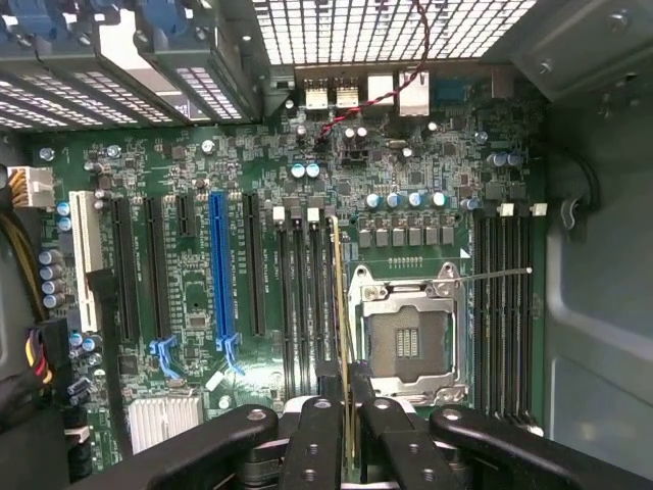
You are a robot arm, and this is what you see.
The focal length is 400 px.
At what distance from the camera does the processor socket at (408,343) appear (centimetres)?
About 26.3 cm.

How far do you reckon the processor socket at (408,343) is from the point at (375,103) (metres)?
Around 0.151 m, point to point.

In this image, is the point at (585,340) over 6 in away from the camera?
Yes.

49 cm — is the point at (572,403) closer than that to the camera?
Yes.

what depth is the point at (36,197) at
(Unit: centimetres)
23.5 cm or so.

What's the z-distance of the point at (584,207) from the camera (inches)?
Around 9.0 in.

